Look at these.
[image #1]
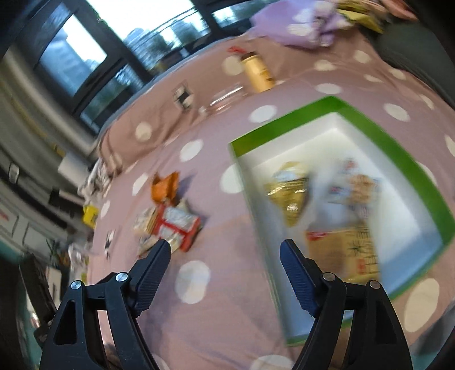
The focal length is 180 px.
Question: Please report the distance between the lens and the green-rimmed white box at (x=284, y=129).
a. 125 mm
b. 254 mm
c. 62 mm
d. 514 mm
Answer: b

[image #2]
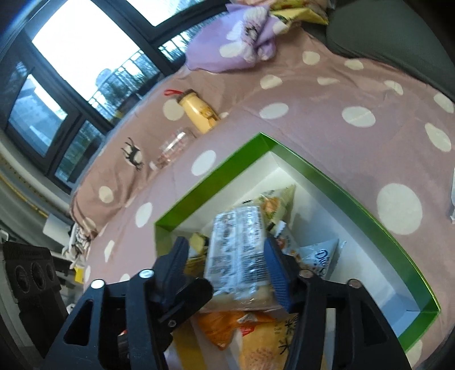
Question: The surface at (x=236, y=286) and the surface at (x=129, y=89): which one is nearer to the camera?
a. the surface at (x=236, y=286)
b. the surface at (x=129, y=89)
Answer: a

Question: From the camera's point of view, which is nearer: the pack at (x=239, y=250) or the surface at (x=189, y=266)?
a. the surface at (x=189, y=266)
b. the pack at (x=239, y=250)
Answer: b

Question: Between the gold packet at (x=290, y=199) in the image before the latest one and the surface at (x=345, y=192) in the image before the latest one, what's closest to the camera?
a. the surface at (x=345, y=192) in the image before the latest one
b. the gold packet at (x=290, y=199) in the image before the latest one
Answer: a

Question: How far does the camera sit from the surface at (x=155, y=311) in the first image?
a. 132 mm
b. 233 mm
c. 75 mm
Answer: b

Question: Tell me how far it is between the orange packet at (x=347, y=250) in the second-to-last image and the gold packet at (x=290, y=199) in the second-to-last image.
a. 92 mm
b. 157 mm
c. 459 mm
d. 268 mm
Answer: a

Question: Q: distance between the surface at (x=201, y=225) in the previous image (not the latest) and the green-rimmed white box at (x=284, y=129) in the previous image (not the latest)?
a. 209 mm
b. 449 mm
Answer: a

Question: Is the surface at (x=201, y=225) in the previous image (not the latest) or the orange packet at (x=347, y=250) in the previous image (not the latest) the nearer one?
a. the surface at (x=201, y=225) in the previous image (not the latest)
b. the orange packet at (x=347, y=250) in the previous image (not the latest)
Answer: b

